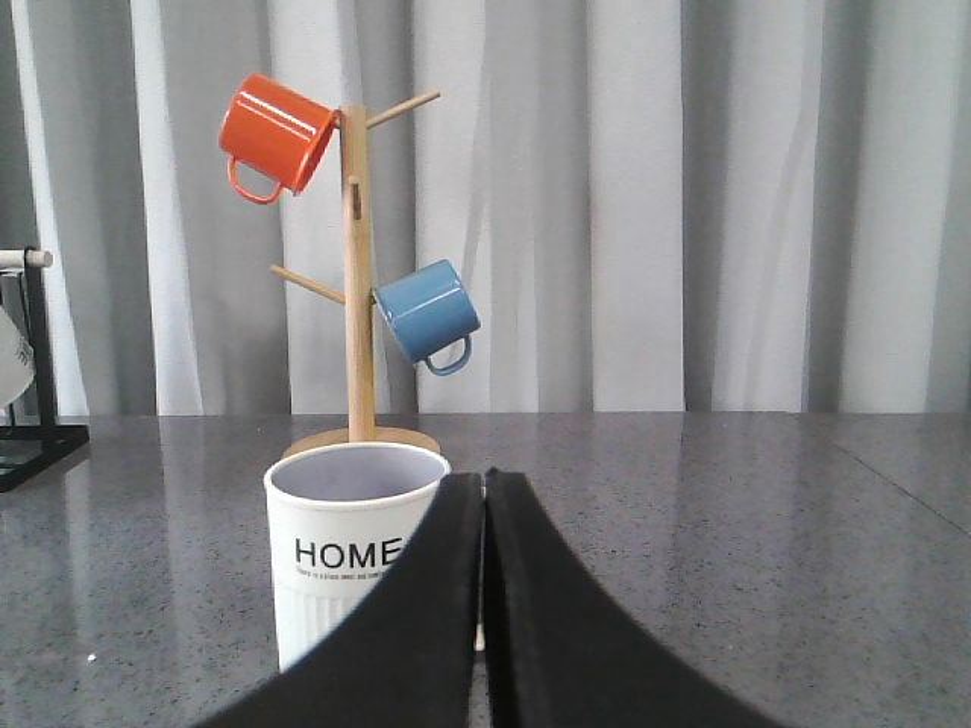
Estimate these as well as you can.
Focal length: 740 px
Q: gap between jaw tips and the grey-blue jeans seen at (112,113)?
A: This photo doesn't show any grey-blue jeans.
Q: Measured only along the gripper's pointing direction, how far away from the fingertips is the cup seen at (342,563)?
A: 13.0 cm.
